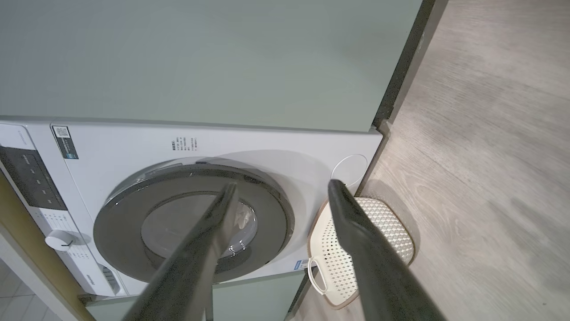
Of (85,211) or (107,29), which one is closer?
(107,29)

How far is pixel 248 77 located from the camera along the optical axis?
393 millimetres

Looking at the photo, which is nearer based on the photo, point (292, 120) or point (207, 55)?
point (207, 55)

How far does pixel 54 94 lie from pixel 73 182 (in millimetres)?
177

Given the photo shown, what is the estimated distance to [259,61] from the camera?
384 millimetres

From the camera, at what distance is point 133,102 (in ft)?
1.19

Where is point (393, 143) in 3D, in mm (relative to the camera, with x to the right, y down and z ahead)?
(290, -46, 575)

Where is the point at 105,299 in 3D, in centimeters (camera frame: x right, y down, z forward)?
(-56.6, 43.7, 65.6)

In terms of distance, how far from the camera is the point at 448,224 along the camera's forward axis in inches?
17.08

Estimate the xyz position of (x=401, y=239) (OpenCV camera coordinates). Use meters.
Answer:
(0.270, 0.180, 0.497)

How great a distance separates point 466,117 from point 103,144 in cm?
68.1

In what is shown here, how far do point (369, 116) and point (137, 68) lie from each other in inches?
18.65

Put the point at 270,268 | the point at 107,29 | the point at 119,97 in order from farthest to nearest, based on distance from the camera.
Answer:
1. the point at 270,268
2. the point at 119,97
3. the point at 107,29

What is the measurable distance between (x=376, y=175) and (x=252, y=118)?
0.41 m

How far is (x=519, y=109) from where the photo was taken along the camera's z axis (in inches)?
12.89

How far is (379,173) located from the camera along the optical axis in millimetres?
621

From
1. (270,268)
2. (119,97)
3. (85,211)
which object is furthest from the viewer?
(270,268)

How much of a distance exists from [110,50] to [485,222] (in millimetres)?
680

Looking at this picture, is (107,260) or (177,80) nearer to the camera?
(177,80)

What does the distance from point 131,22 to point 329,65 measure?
33.3 cm

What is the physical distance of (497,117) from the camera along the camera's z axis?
0.36 metres

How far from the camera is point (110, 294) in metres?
0.64

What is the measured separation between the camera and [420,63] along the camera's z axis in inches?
19.82
